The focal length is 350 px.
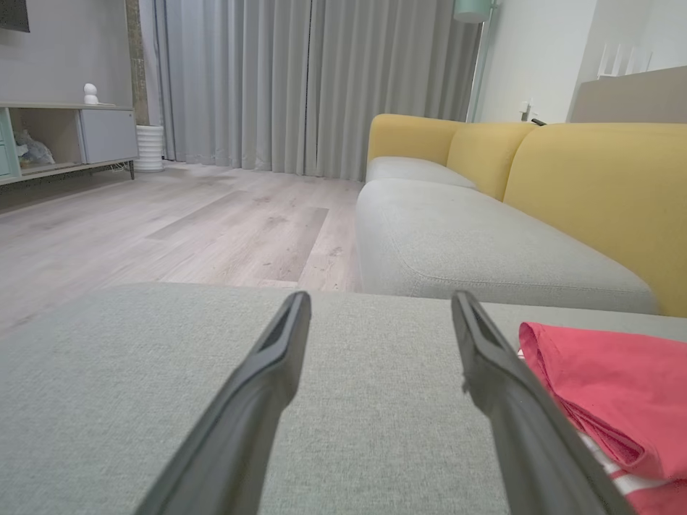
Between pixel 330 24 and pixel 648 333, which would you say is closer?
pixel 648 333

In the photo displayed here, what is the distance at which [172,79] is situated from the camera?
3.436m

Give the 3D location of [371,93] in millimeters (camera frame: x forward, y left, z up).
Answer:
(3394, -272, 1552)

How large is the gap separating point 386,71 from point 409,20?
1.519 feet

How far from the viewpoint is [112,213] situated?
1895 millimetres

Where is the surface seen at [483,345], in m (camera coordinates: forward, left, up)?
(0.087, -0.036, -0.023)

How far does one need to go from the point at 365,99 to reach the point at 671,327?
3410mm

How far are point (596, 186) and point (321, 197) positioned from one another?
6.742 feet

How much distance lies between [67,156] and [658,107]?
2901 millimetres

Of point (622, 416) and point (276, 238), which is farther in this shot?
point (276, 238)

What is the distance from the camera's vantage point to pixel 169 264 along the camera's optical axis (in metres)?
1.376

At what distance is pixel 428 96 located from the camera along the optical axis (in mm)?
3373

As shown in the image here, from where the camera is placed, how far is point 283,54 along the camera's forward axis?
3.331m

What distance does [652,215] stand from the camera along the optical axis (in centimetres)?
73.4

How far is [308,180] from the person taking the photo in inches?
134.86

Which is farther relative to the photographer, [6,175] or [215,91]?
[215,91]

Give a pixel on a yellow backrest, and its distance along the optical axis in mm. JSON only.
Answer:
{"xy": [676, 200], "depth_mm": 676}

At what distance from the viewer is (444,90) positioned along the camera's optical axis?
3.349 m
